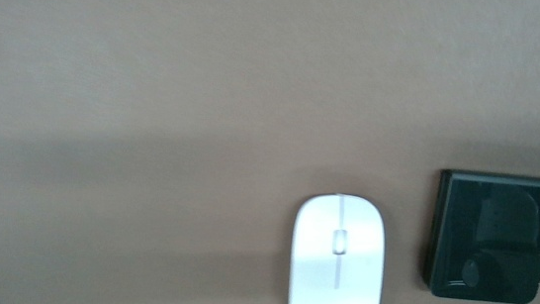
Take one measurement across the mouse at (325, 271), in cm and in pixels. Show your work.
Real span ≈ 5.8 cm
Edge pixels: (291, 269), (381, 275)
Span in the image = √((381 − 291)² + (275 − 269)²) = 90 px
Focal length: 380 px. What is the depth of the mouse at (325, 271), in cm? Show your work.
Depth = focal length × real span / span in the image = 380 × 5.8 / 90 = 24.5 cm
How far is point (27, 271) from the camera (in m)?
0.272
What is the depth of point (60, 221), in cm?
26.2
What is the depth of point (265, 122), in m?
0.242
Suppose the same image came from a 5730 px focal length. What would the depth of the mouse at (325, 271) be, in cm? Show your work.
Depth = focal length × real span / span in the image = 5730 × 5.8 / 90 = 369.3 cm
